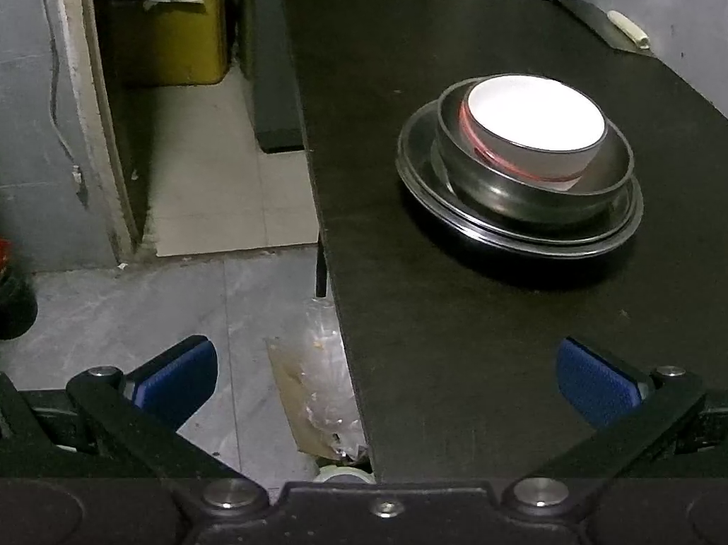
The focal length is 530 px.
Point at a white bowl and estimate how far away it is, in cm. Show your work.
Position in the image: (531, 126)
Edge pixels: (467, 93), (594, 156)
Size in pixels = √((594 - 467)² + (156 - 93)²) = 142 px
Actual size ≈ 8.7 cm
Distance from the camera = focal length × actual size / size in pixels = 530 × 8.7 / 142 = 32.5 cm
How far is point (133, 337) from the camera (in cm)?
108.0
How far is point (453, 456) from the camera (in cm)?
22.0
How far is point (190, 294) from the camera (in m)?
1.20
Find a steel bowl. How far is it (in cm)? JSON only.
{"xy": [516, 200], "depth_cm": 28.8}
